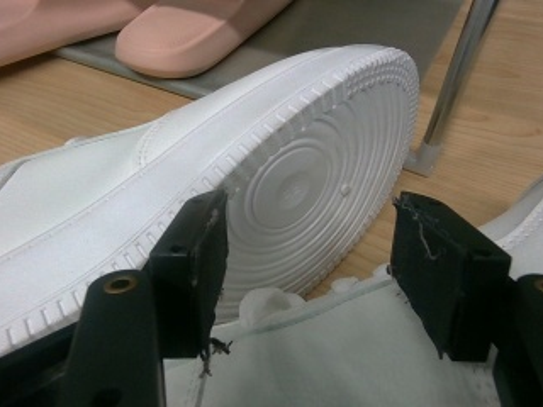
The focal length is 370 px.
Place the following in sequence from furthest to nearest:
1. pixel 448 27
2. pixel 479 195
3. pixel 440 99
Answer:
pixel 448 27 > pixel 479 195 > pixel 440 99

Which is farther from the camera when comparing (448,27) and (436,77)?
(448,27)

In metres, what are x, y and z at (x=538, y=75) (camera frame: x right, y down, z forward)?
(0.204, -0.098, 0.278)

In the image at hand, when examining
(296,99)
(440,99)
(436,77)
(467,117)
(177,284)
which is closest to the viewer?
(177,284)

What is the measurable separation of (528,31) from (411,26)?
98 millimetres

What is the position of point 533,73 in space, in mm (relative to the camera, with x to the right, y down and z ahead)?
(202, -100, 280)

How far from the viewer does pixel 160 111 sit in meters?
0.294

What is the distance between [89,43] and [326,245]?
0.315 metres

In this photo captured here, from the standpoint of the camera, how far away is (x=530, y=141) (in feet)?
0.792

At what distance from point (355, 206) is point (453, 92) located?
7.7 centimetres

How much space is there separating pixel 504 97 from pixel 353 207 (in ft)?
0.566

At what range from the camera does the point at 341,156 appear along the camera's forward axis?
0.157 meters

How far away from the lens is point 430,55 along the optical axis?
299 mm

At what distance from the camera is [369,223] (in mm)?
209

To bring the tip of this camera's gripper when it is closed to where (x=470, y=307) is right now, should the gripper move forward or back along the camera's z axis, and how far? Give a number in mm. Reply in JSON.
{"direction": "back", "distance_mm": 43}

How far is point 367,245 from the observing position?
0.682 ft

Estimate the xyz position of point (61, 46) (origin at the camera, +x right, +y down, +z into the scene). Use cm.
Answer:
(-19.8, -14.8, 34.7)

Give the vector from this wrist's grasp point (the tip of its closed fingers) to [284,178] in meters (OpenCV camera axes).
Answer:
(-0.005, -0.015, 0.018)

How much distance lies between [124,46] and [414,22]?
0.826 ft

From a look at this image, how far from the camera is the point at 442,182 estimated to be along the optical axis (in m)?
0.228

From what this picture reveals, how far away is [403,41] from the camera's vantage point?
313 mm

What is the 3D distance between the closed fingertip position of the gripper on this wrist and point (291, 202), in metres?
0.034

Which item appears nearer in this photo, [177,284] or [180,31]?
[177,284]

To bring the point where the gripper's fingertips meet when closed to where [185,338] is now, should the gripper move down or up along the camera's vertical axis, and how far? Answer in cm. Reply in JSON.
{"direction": "down", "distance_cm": 2.0}

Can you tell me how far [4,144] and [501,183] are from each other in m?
0.357

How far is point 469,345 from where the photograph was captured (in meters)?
0.072
